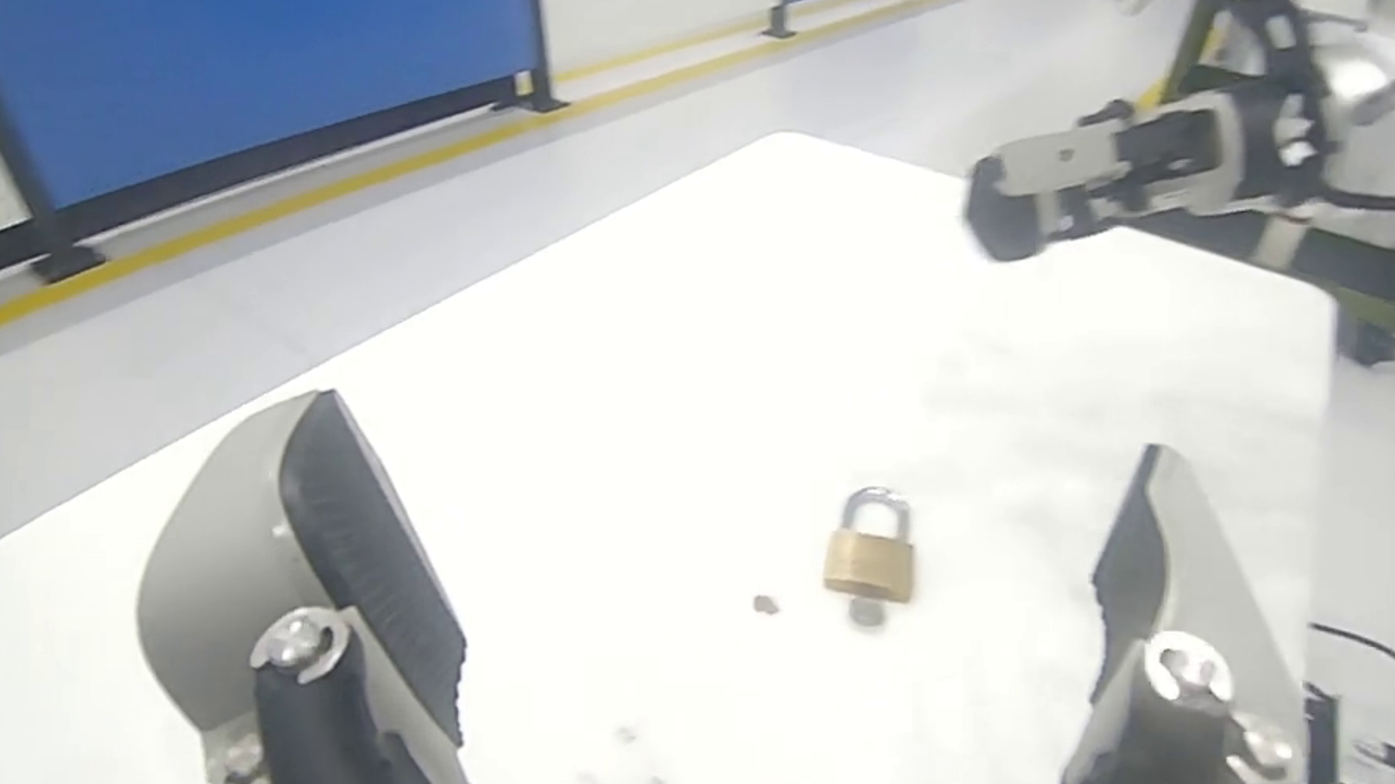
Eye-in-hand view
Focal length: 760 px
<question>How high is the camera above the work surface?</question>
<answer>around 0.311m</answer>
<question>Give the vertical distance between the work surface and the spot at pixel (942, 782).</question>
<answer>around 0.000m</answer>
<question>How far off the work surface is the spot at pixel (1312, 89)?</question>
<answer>around 0.235m</answer>
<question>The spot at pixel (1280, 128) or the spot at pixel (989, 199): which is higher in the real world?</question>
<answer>the spot at pixel (1280, 128)</answer>
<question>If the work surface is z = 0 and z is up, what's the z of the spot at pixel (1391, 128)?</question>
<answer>around 0.226m</answer>
